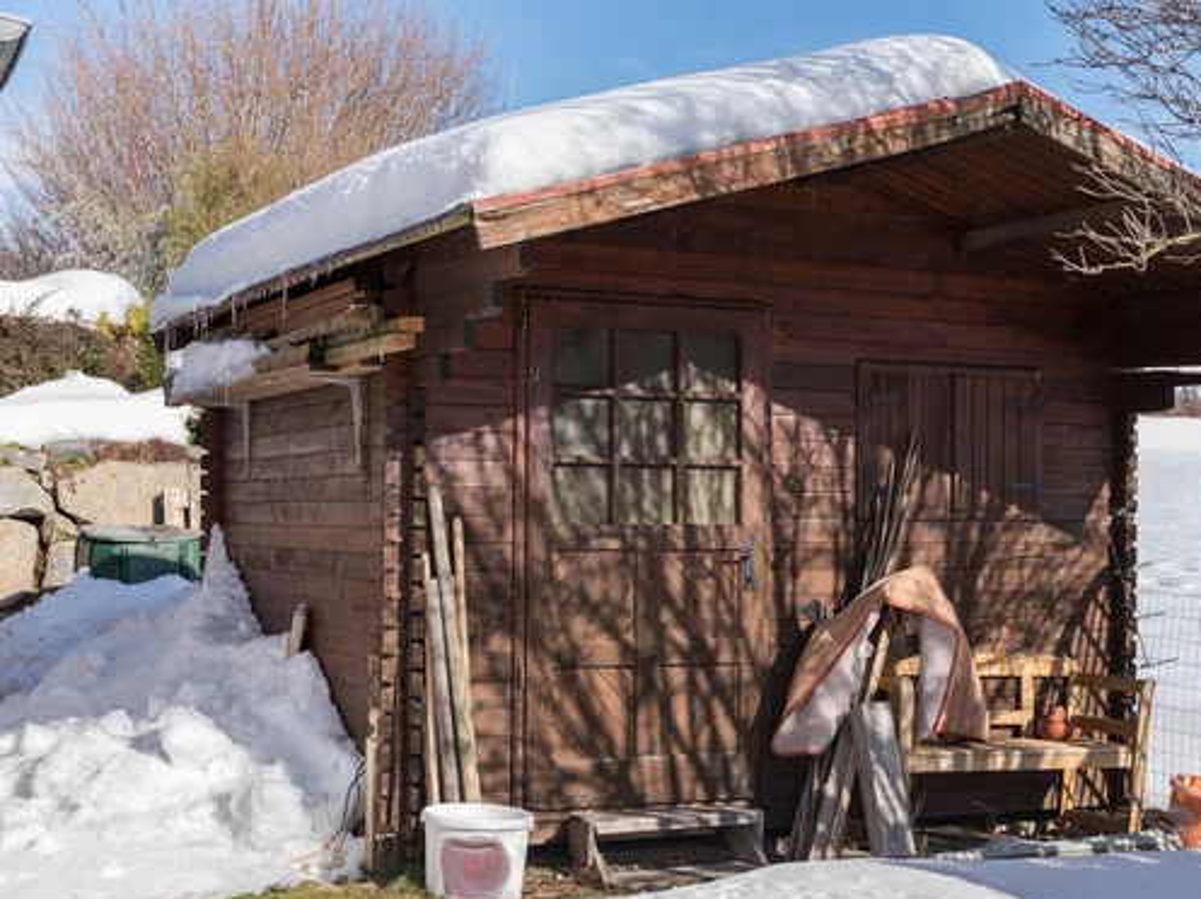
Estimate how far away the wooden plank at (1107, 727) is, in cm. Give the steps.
Opposite edges: (1070, 723), (1137, 730)
Physical size ≈ 33.1 cm
Size in pixels = √((1137 - 1070)² + (730 - 723)²) = 67 px
Focal length ≈ 1690 px
Distance = focal length × physical size / size in pixels = 1690 × 33.1 / 67 = 834.9 cm
